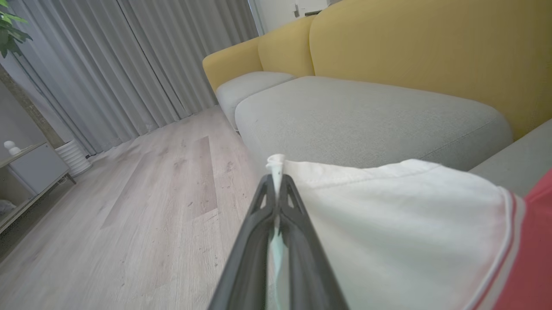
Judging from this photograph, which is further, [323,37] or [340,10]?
[323,37]

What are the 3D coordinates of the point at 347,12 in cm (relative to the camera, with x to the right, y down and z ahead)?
(32.3, -68.2, 92.3)

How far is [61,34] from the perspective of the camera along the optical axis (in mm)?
2362

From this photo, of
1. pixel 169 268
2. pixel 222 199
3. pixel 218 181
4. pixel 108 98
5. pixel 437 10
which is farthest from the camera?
pixel 108 98

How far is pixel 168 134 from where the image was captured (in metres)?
2.60

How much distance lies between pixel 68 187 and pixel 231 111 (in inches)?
77.92

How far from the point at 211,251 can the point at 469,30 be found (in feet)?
3.49

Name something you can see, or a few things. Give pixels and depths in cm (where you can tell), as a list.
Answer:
- white sleeve (388,224)
- wooden floor (142,202): 132.3 cm

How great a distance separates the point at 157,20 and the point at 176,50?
38.9cm

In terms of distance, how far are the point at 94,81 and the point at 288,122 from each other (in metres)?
3.25

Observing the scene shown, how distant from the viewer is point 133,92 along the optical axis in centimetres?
285.1

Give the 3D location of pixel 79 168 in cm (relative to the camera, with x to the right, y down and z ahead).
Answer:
(-221.7, 5.3, 229.3)

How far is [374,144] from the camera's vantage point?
1.498 feet

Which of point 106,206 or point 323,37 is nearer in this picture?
point 323,37

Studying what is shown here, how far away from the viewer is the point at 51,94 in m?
2.55

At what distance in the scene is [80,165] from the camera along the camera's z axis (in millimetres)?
2319

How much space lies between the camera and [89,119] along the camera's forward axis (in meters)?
2.79

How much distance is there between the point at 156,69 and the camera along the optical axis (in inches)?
111.55
